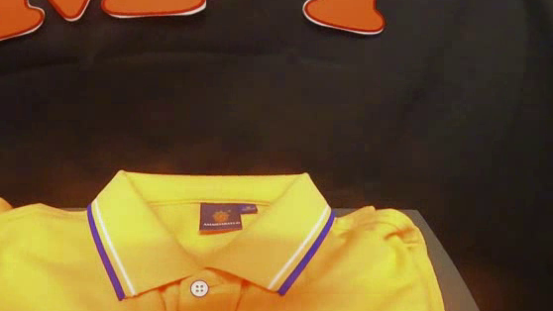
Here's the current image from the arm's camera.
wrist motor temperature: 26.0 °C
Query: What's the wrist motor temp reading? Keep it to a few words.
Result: 26.0 °C
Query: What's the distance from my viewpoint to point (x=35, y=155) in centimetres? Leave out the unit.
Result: 50
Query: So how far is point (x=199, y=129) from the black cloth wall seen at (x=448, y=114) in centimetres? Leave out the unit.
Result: 55
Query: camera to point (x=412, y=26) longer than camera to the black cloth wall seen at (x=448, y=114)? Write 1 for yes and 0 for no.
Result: 0
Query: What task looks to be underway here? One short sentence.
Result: It looks like a shirt laid out flat is about to be handled, perhaps folded, but no action is visible yet.
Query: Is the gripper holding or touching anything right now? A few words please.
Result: Nothing that can be seen
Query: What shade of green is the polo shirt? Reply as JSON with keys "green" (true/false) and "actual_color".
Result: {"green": false, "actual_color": "yellow"}
